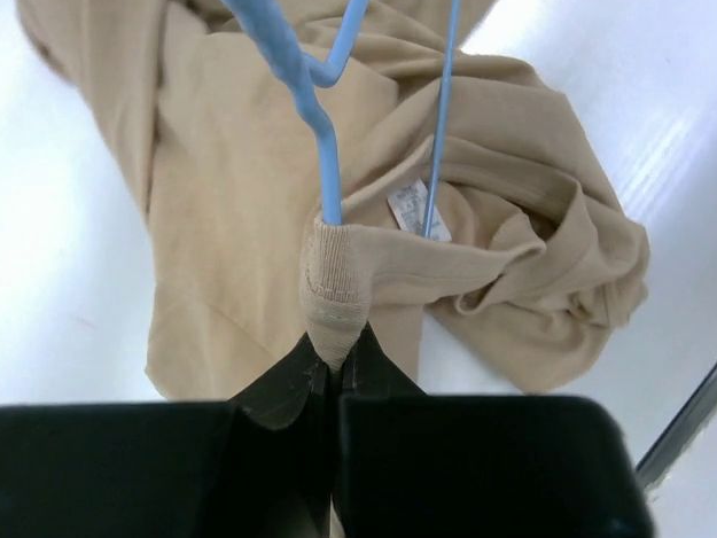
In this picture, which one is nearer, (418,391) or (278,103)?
(418,391)

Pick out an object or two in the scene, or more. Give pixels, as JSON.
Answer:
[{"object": "light-blue wire hanger", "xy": [318, 131]}]

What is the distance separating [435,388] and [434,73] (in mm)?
179

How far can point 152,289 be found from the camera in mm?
286

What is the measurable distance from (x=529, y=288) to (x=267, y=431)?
0.659 ft

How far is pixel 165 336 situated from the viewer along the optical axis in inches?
10.34

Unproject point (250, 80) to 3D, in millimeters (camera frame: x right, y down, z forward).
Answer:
(-52, -91, 218)

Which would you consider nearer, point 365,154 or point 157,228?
point 365,154

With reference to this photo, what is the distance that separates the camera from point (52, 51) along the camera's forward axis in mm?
271

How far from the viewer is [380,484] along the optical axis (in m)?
0.03

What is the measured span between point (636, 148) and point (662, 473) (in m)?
0.19

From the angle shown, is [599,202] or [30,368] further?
[30,368]

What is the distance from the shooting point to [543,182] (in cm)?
22.0

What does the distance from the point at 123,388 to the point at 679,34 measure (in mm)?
395

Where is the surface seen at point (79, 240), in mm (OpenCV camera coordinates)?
(-178, -18, 287)

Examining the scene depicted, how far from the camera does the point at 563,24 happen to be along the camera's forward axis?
24.8 cm

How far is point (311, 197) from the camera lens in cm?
20.3

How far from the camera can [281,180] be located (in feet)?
0.69
